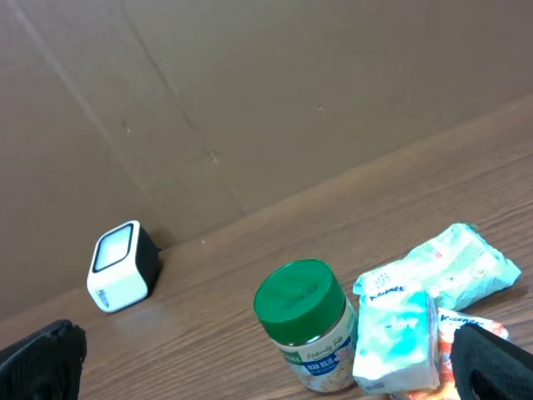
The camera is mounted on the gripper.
Question: Would the jar turn out too wide for fingers spreading to 2.7 centimetres?
Answer: Yes

Question: Is the smaller tissue pack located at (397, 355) found to the left or right of the jar in this wrist-cam image?
Answer: Right

